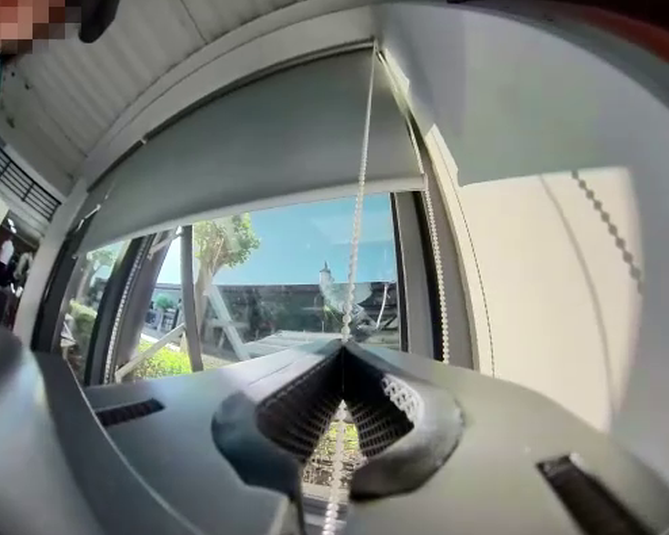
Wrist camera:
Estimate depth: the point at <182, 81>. 86.5 cm
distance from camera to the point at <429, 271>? 27.6 cm
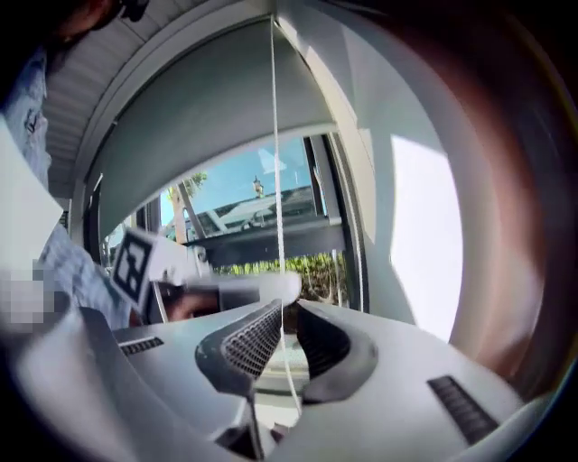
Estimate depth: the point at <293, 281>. 12.8 cm
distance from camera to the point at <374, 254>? 26.0 cm
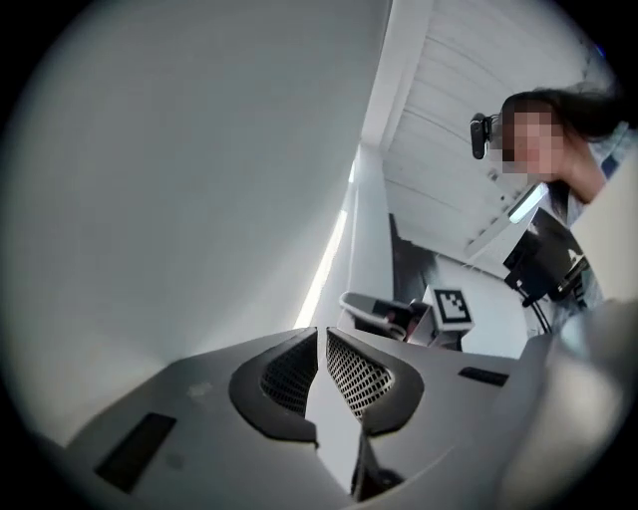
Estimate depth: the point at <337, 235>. 42.0 cm
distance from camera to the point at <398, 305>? 18.7 cm
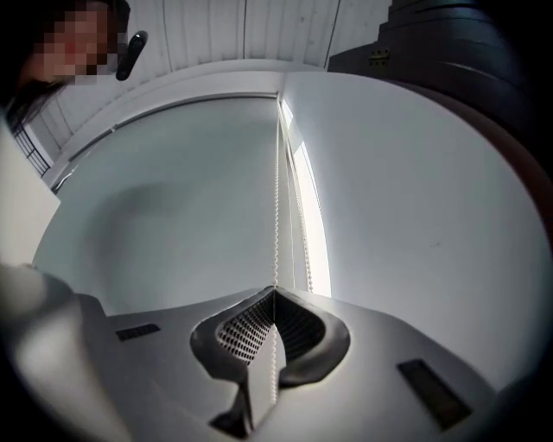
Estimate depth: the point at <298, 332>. 7.3 cm
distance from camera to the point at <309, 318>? 6.8 cm
